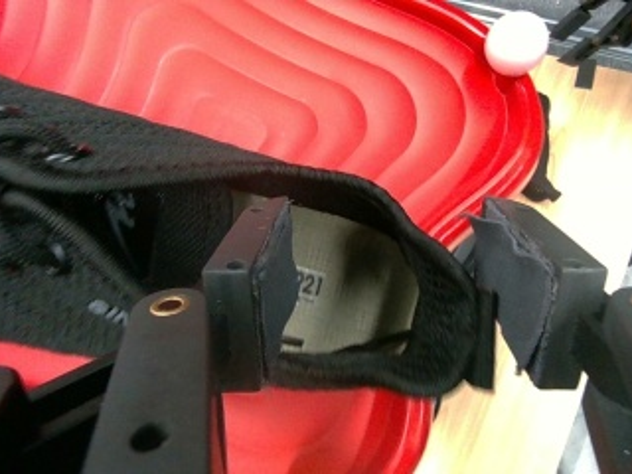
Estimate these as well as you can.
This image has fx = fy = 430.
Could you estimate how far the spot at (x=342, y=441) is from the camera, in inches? Close to 8.0 in.
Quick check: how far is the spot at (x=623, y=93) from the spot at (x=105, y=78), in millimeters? My estimate is 589 mm.
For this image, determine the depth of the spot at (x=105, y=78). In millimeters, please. I'd say 210 mm.
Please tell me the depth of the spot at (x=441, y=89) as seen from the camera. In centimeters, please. Somewhere near 23.1 cm.
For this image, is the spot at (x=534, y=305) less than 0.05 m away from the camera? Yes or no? No.
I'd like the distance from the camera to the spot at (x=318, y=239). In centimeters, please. Close to 17.6 cm.
